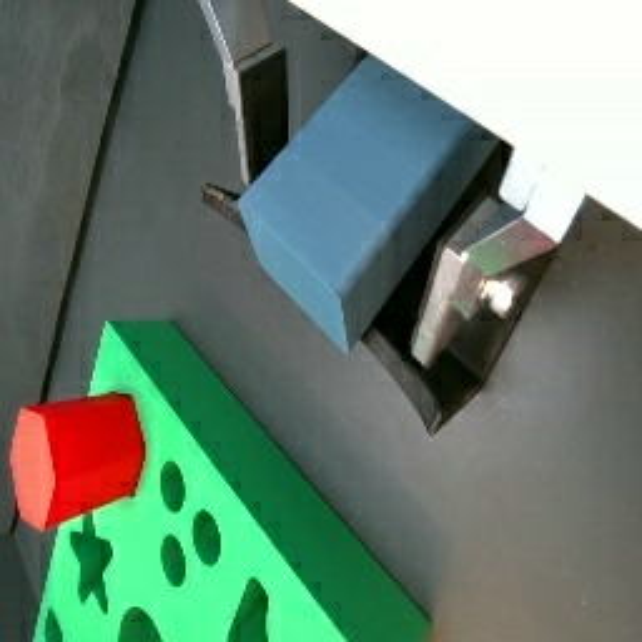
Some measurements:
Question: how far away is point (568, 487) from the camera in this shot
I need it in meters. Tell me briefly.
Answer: From the lens, point (568, 487) is about 0.162 m away.

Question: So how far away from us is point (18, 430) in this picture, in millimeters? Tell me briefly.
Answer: Point (18, 430) appears at a camera distance of 213 mm.

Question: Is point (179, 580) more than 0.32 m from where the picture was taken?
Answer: nope

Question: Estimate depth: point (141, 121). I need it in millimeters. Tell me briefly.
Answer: Point (141, 121) lies at roughly 315 mm from the camera.

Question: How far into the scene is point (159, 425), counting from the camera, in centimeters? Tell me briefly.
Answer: The distance between the lens and point (159, 425) is 22.8 cm.

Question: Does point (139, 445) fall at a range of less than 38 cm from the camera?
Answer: yep

